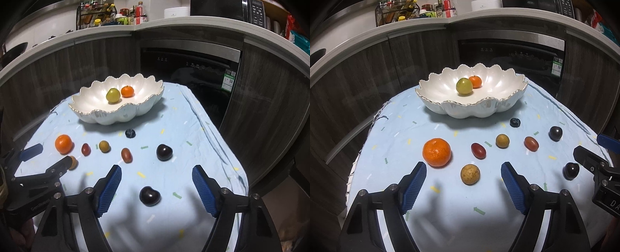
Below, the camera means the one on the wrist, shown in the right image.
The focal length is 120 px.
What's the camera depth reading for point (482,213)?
approx. 118 millimeters
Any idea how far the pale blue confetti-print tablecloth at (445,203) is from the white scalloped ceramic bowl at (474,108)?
approx. 152 millimeters
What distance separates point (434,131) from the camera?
approx. 240 millimeters
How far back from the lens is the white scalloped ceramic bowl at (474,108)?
approx. 197 millimeters
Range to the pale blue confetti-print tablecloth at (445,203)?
approx. 133 millimeters
